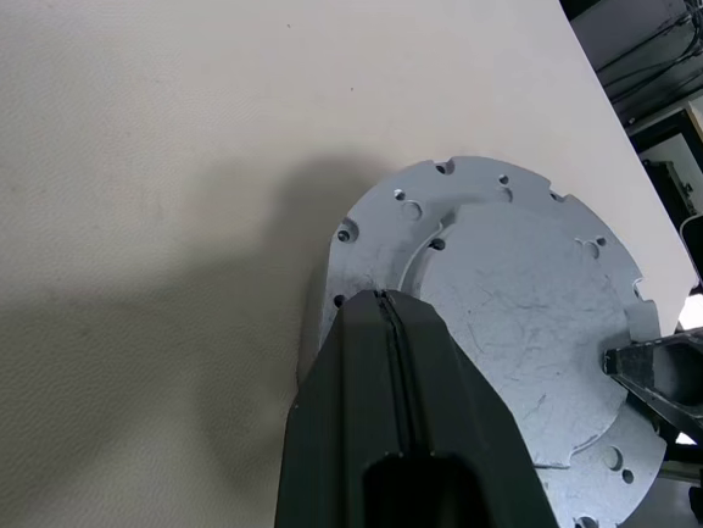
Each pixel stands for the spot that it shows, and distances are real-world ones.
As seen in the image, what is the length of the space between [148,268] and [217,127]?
1.94 inches

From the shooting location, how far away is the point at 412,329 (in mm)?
74

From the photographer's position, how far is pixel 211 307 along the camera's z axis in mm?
114

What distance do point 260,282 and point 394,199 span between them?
41mm

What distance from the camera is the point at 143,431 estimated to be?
0.09 m

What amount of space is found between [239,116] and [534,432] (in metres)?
0.12

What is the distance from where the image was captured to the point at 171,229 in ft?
0.37

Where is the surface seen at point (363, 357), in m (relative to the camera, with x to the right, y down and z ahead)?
(0.002, 0.014, 0.069)

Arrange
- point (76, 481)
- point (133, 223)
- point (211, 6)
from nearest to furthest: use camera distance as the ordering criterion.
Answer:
point (76, 481) < point (133, 223) < point (211, 6)

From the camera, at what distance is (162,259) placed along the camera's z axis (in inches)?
4.33

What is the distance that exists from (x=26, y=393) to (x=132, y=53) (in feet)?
0.29

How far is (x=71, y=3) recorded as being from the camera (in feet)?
0.38

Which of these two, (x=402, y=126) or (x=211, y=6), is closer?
(x=211, y=6)

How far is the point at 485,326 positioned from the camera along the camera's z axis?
0.368 ft

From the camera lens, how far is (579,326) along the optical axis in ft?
0.40

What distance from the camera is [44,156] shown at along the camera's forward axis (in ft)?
0.32

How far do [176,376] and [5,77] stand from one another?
0.07 meters

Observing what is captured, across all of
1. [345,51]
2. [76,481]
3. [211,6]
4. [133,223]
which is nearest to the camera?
[76,481]

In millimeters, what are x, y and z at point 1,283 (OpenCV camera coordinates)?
(-66, 4, 86)

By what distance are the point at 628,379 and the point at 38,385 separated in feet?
0.42

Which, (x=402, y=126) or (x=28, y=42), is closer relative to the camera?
(x=28, y=42)

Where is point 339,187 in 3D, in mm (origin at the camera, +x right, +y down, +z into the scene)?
(-4, -26, 162)
